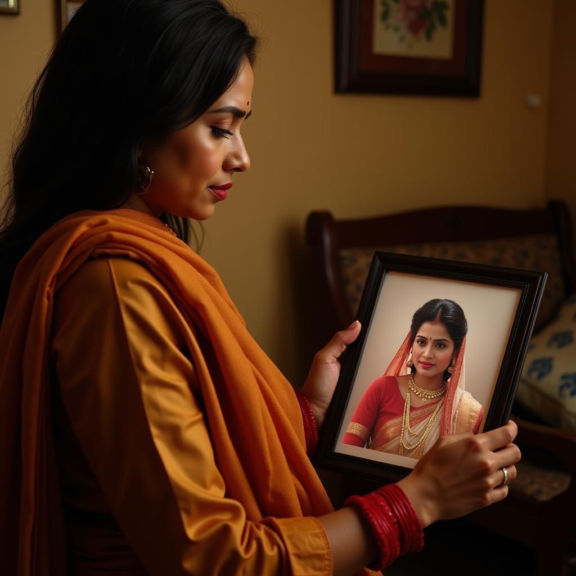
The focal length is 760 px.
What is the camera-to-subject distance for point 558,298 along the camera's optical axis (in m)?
2.90

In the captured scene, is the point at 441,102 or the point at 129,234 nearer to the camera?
the point at 129,234

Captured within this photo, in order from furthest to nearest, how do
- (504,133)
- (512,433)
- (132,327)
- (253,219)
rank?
(504,133) → (253,219) → (512,433) → (132,327)

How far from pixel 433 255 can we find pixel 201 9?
172cm

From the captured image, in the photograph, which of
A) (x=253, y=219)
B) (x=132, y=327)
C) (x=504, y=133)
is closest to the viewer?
(x=132, y=327)

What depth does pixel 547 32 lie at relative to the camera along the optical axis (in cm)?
317

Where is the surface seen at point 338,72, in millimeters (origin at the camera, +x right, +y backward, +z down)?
(176, -2643, -755)

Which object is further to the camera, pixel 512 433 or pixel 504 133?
pixel 504 133

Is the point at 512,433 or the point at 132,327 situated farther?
the point at 512,433

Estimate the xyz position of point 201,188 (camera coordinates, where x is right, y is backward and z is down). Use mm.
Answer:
(-134, -1169, -155)

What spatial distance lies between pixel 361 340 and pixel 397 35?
1.74 metres

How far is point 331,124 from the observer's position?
2.68 meters

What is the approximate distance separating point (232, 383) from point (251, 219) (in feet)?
5.08

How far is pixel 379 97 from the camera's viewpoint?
2785mm

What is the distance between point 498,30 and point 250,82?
2.18 meters

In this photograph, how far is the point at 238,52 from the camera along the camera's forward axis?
1132mm

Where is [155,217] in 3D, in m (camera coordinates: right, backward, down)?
(-0.21, -1.19, -0.11)

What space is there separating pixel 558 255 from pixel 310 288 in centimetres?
105

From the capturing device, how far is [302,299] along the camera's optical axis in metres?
2.71

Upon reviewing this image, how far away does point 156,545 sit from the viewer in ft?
3.12

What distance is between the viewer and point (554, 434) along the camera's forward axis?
81.7 inches

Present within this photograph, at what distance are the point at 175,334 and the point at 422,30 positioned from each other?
219 cm

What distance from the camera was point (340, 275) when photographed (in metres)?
2.54
